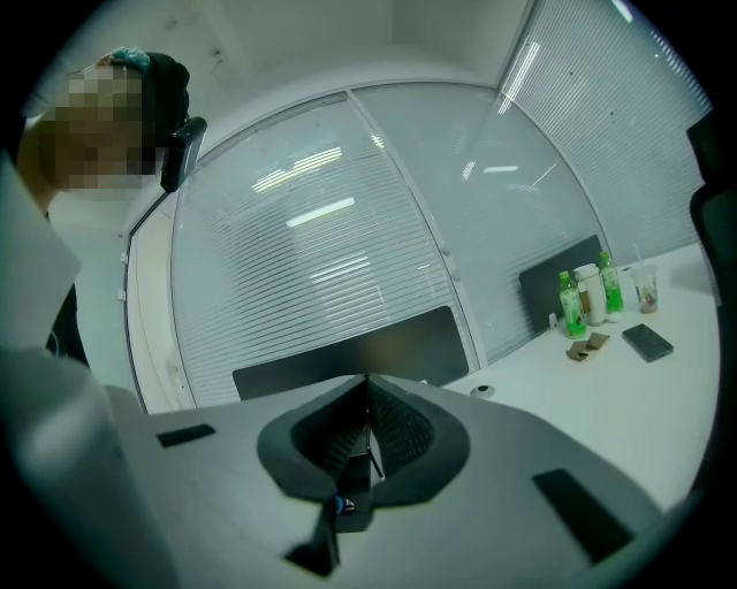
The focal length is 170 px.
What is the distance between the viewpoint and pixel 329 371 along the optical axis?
505 millimetres

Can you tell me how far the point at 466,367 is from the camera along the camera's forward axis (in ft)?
1.583

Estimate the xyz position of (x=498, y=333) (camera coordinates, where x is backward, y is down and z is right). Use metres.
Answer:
(-0.511, 0.145, 0.457)

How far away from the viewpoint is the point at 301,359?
514mm

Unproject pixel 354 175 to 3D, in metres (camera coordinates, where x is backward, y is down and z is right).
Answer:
(-0.626, -0.470, -0.050)

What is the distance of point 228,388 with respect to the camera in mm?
540

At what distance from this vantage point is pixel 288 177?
65.0 centimetres

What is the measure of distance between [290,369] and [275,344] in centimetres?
10.9

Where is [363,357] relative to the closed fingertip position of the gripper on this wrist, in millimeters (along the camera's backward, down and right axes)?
(-399, 146, -2)

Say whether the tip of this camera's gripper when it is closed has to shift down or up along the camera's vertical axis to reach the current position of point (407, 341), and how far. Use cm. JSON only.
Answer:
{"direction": "down", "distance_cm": 9.7}

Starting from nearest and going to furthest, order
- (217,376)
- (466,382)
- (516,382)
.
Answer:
1. (516,382)
2. (466,382)
3. (217,376)

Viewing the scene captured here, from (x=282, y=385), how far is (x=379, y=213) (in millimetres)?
687

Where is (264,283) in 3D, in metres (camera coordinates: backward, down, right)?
(-0.589, -0.029, -0.377)

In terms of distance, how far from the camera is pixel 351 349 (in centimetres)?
51.0

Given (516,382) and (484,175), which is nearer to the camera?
(516,382)

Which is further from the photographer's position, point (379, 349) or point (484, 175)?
point (484, 175)

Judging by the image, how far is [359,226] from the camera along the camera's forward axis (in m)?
0.594

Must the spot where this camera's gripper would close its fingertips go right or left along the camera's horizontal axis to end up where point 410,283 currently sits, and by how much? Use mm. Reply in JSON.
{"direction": "right", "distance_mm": 151}

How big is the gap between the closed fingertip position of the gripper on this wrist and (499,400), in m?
0.436

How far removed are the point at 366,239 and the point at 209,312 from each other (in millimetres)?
723

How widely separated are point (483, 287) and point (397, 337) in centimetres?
34.7

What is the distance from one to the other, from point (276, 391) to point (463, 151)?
125.2 centimetres

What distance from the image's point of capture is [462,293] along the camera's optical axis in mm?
533

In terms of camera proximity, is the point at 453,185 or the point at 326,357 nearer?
the point at 326,357

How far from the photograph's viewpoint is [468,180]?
59.2 centimetres

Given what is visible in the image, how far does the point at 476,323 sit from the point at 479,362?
132mm

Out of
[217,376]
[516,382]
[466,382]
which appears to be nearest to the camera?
[516,382]
